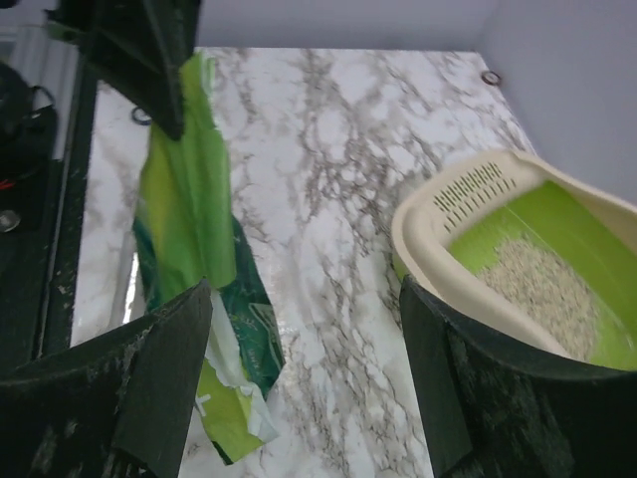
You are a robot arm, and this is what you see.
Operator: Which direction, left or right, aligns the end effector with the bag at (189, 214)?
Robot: left
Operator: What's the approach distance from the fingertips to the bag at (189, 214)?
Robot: around 77 millimetres
